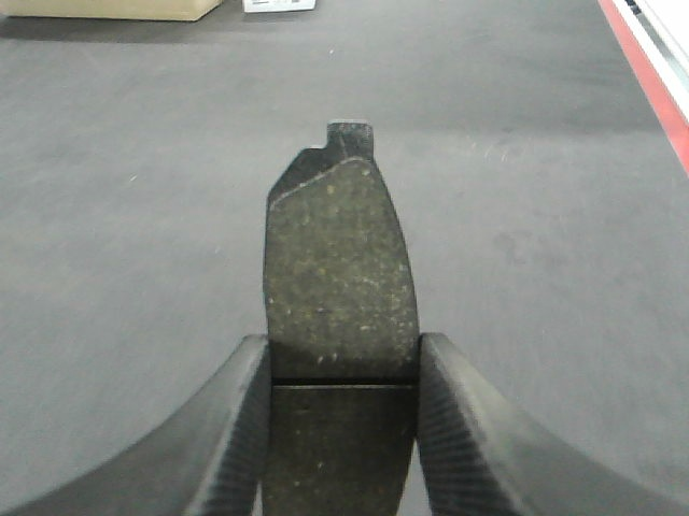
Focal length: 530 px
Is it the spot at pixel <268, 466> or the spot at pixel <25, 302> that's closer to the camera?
The spot at pixel <268, 466>.
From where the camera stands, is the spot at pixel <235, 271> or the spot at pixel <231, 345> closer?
The spot at pixel <231, 345>.
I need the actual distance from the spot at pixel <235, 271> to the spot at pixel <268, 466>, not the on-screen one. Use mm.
About 373 millimeters.
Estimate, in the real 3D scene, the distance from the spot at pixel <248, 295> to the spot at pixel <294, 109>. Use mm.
About 354 millimeters.
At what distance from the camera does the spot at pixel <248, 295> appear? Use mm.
About 459 millimeters.
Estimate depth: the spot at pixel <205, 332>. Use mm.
About 430 millimeters.
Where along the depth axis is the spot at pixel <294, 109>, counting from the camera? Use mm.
About 729 millimeters.
